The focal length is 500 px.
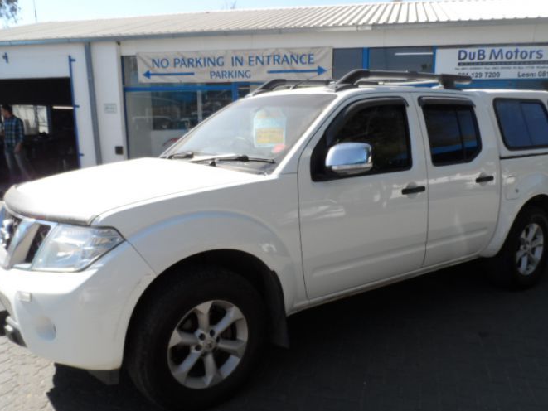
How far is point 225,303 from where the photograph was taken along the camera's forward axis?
2.88 meters

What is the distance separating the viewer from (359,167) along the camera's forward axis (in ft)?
10.3

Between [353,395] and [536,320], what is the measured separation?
6.71ft

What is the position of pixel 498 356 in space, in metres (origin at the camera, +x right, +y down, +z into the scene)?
(1.62, 1.09, 3.51)

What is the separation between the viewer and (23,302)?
8.27ft

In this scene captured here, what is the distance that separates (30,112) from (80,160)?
813 cm

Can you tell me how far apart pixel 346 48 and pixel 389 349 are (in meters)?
8.02

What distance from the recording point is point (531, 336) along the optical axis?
12.5 feet

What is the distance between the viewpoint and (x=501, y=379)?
10.5 ft

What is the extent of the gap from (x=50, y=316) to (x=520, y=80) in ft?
33.1

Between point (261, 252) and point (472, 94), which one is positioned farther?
point (472, 94)

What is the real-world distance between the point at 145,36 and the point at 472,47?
6885 millimetres

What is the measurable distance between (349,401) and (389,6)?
40.8 ft

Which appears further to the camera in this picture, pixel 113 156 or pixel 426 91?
pixel 113 156

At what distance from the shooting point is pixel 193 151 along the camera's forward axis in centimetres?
384

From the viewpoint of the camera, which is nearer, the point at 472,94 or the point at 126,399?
the point at 126,399

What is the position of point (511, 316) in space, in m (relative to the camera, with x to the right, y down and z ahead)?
(2.06, 0.96, 4.22)

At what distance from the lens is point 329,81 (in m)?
4.31

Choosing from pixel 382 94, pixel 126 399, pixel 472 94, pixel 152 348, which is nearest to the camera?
pixel 152 348

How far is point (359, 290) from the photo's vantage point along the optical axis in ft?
11.8

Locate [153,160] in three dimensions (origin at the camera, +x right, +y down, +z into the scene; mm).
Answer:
(-906, -340, 3767)

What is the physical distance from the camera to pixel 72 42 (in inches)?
450

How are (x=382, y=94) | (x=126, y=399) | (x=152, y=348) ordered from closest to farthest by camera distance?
(x=152, y=348) → (x=126, y=399) → (x=382, y=94)
